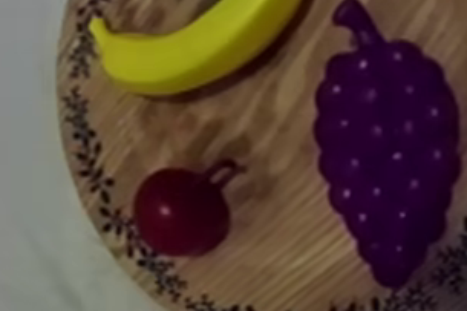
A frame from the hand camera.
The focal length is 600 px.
is the small red fruit at pixel (181, 210) less than 100 mm across
Write 1 for yes and 0 for no.
=> 1
Say whether the banana appears up or down from the small red fruit at pixel (181, 210) in the image.
=> up
